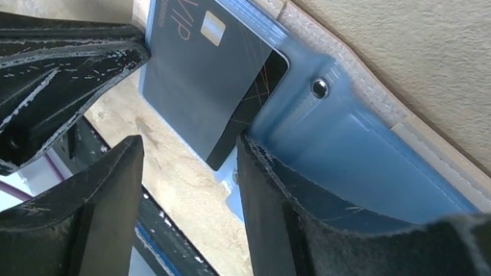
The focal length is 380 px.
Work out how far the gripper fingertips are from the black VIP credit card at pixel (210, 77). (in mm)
About 28 mm.
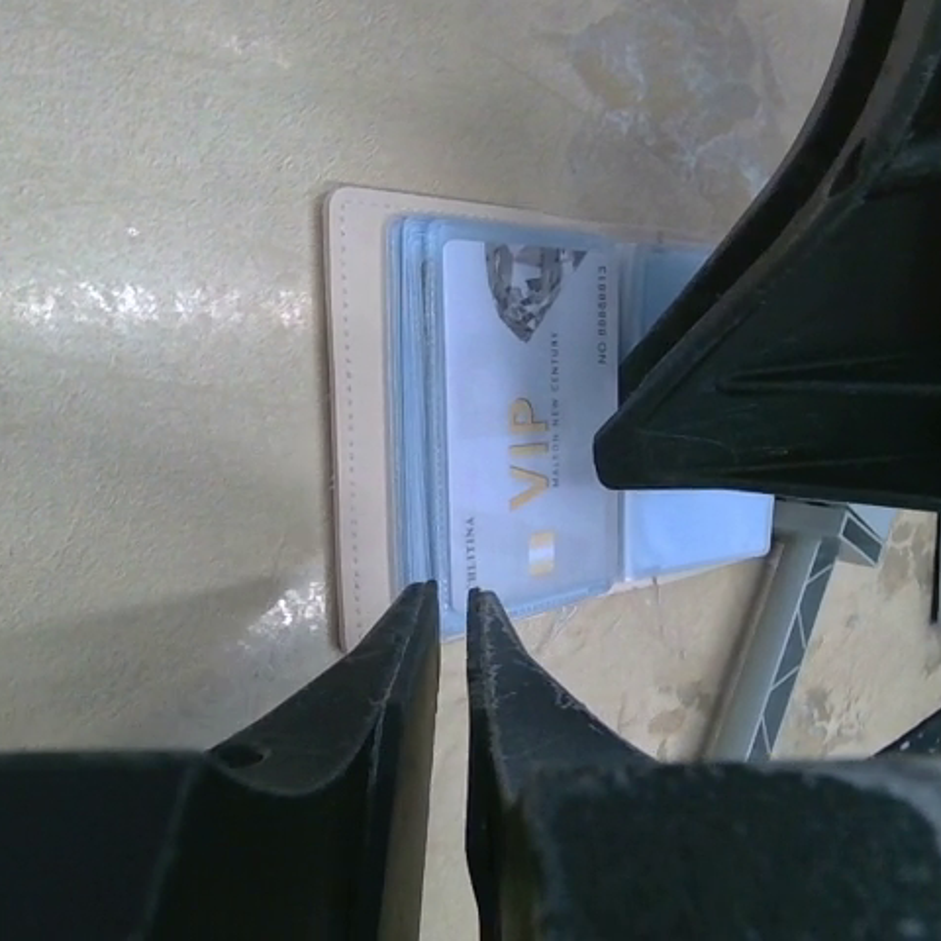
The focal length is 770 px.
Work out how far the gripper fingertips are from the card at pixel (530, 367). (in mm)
About 66 mm.
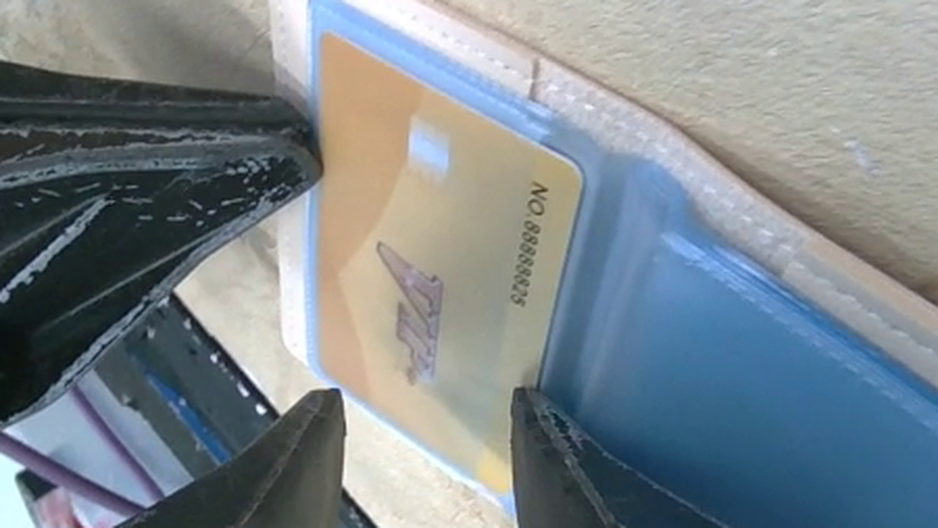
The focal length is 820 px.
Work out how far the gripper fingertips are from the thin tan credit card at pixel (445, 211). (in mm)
About 36 mm.
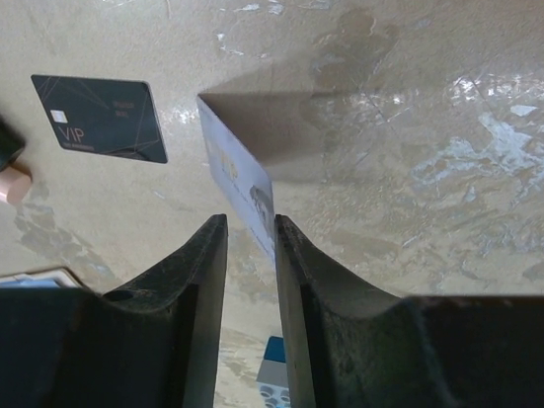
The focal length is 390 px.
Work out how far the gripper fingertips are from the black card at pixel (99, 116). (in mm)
About 137 mm.
